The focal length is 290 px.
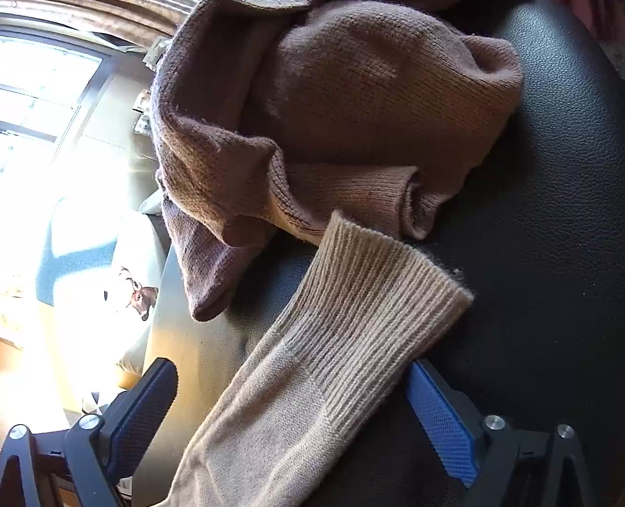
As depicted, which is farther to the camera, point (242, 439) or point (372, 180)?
point (242, 439)

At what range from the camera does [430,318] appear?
10.4cm

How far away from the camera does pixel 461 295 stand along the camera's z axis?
0.098 meters

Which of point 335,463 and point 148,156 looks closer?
point 335,463

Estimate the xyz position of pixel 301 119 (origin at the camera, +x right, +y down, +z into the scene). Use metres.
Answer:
(-0.005, -0.075, 0.150)

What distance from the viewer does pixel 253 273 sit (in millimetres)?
218

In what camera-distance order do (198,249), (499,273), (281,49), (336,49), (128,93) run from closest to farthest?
(499,273) < (336,49) < (281,49) < (198,249) < (128,93)

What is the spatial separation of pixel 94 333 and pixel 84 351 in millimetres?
81

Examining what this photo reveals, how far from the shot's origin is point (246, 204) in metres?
0.184

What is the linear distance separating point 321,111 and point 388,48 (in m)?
0.050

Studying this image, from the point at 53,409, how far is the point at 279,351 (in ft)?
3.805

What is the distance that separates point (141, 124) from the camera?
3.277ft

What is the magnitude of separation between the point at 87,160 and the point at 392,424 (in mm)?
1397

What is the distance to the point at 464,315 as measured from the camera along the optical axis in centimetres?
10.1

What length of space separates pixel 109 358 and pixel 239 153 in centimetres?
89.0

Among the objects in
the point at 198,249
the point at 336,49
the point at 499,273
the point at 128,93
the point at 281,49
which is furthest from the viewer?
the point at 128,93

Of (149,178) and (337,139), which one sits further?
(149,178)

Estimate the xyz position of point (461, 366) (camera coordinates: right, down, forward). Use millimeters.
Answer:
(58, 41, 94)

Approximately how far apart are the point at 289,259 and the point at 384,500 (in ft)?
0.492

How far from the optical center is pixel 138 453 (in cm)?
6.2

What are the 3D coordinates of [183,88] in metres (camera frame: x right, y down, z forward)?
(-0.067, -0.092, 0.129)

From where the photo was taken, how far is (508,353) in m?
0.082

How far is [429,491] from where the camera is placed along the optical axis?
0.077 metres
